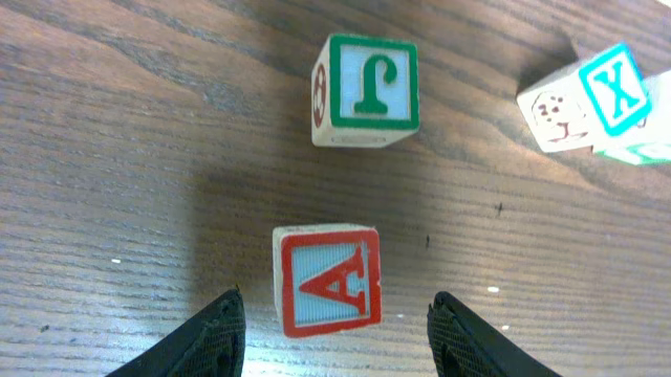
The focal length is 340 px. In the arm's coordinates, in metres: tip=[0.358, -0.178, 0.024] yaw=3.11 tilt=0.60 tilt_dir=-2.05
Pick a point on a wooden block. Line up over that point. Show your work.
Wooden block: at (364, 72)
Going straight down, the gripper lands at: (331, 306)
Offset right in the picture: about 0.009 m
Offset up in the picture: about 0.070 m
Picture right, in the arm's axes = (cos(yaw), sin(yaw)) = (cos(3.11), sin(3.11)) = (-1.000, 0.032)
Picture up, in the arm's axes = (-sin(yaw), cos(yaw)) = (-0.032, -1.000)
Move = offset right * picture right + offset up * picture up = 0.009 * (-1.000, 0.032) + 0.070 * (-0.032, -1.000) = (-0.011, -0.070) m
Target = tip + move = (0.358, -0.178) + (-0.011, -0.070) = (0.347, -0.248) m
Distance to move = sqrt((-0.011)^2 + (-0.070)^2) = 0.071 m
Lined up before moving (within 0.02 m)? 0.071 >= 0.02, so no
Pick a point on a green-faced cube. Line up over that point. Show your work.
Green-faced cube: at (642, 147)
Going straight down, the gripper lands at: (331, 306)
Offset right in the picture: about 0.143 m
Offset up in the picture: about 0.058 m
Picture right, in the arm's axes = (cos(yaw), sin(yaw)) = (cos(3.11), sin(3.11)) = (-1.000, 0.032)
Picture up, in the arm's axes = (-sin(yaw), cos(yaw)) = (-0.032, -1.000)
Move = offset right * picture right + offset up * picture up = 0.143 * (-1.000, 0.032) + 0.058 * (-0.032, -1.000) = (-0.145, -0.053) m
Target = tip + move = (0.358, -0.178) + (-0.145, -0.053) = (0.213, -0.231) m
Distance to move = sqrt((-0.145)^2 + (-0.053)^2) = 0.154 m
Lined up before moving (within 0.02 m)? 0.154 >= 0.02, so no
